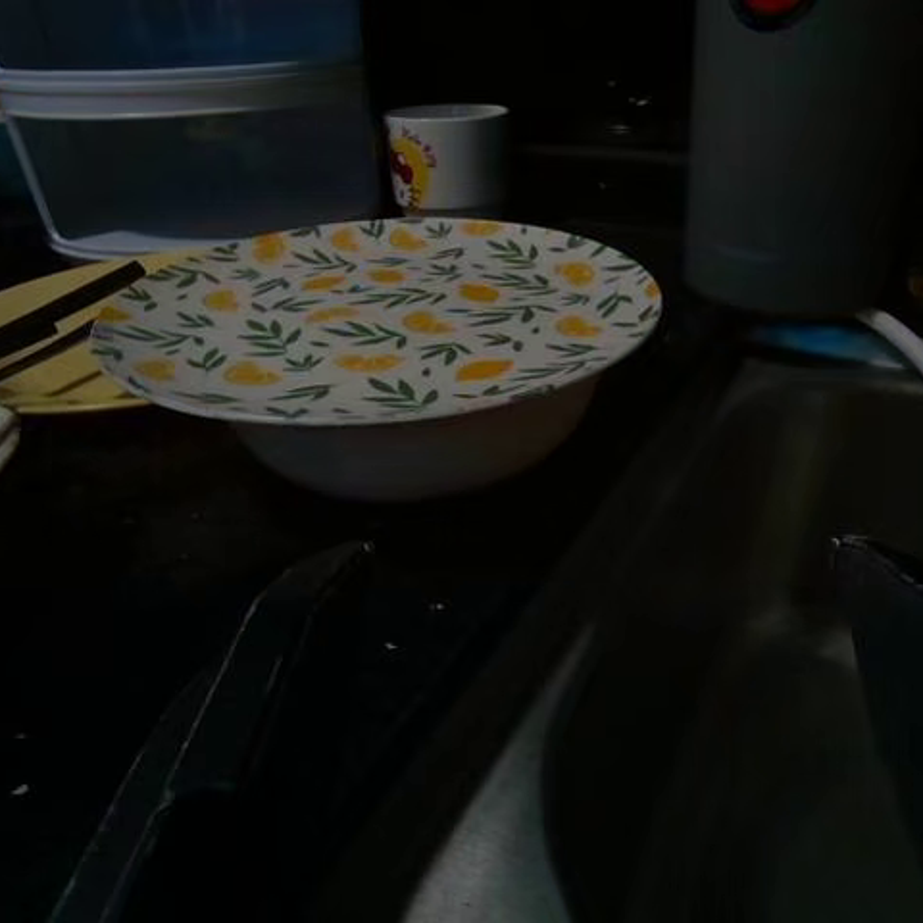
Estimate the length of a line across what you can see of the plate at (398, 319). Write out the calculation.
Physical size: about 18.3 cm
Edge pixels: (93, 348), (659, 295)
Size in pixels = sqrt((659 - 93)^2 + (348 - 295)^2) = 568 px
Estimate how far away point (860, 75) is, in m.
0.334
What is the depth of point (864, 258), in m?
0.382
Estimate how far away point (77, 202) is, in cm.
49.0
